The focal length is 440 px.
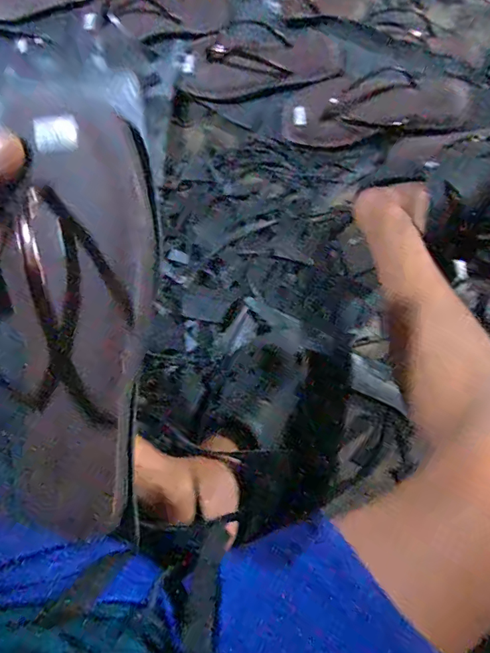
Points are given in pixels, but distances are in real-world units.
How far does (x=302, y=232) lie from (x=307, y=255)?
0.04 metres

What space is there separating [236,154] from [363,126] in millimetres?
190

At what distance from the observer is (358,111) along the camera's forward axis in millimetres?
633

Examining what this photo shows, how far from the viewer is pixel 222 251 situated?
61.9cm

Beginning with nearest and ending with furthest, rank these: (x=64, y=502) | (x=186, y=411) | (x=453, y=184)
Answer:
(x=64, y=502)
(x=186, y=411)
(x=453, y=184)

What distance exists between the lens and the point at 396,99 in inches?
24.37

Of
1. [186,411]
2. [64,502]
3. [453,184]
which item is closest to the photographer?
[64,502]

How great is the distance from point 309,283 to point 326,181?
16.4cm

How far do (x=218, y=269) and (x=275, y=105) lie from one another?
0.26 m

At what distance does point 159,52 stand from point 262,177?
25.1 cm

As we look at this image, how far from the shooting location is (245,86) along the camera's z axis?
646mm

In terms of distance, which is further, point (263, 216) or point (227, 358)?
point (263, 216)

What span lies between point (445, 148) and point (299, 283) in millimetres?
277

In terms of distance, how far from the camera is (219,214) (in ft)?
2.07

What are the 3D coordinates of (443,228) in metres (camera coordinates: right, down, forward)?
(0.283, -0.140, 0.626)

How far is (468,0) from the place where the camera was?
704mm

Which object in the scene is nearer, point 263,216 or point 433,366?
point 433,366

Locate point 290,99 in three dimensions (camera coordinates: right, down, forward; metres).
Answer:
(0.067, -0.334, 0.643)

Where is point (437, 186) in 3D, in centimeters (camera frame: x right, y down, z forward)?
(27.2, -19.8, 61.8)

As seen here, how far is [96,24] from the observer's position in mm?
678

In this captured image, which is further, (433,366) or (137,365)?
(137,365)

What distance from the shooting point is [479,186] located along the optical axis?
0.60 metres

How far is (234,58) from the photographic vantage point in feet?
2.12
